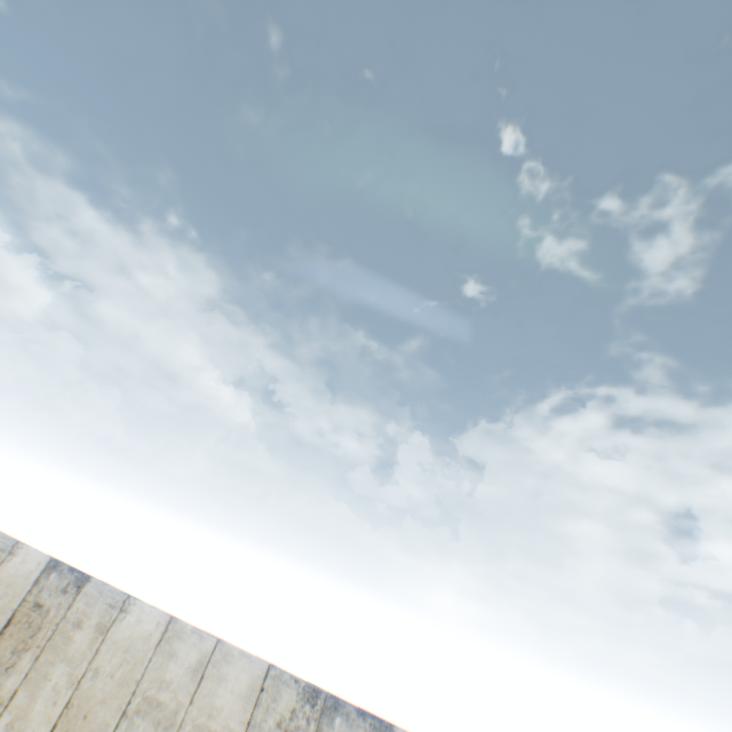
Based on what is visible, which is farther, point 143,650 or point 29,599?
point 29,599

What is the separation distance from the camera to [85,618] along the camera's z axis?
8047mm

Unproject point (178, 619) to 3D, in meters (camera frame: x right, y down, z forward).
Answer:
(-3.98, 5.40, 7.80)

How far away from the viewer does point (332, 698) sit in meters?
6.74

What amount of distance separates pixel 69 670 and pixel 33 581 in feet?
7.79

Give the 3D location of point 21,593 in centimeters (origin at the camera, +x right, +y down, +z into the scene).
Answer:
(-804, 529, 853)

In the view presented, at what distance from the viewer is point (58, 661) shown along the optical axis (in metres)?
7.65

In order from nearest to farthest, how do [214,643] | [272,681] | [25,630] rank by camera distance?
[272,681]
[214,643]
[25,630]

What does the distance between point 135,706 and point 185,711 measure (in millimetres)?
1055

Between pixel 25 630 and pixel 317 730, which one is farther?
pixel 25 630

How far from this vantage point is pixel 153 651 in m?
7.53

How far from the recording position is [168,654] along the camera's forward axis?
294 inches

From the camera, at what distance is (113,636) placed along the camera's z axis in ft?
25.5

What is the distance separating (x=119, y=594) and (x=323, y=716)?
17.0 ft

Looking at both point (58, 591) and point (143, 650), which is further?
point (58, 591)

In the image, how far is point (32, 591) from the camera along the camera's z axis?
8.52m

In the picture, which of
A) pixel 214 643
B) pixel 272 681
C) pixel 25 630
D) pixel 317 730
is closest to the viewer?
pixel 317 730

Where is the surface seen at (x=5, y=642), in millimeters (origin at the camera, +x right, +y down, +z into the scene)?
(-7884, 6035, 7996)

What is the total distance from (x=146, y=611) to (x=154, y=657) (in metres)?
0.91

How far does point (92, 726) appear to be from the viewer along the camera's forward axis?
22.9ft

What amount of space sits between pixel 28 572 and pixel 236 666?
230 inches

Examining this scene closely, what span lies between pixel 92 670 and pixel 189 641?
6.67 feet

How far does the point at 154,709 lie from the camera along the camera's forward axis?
6.99m
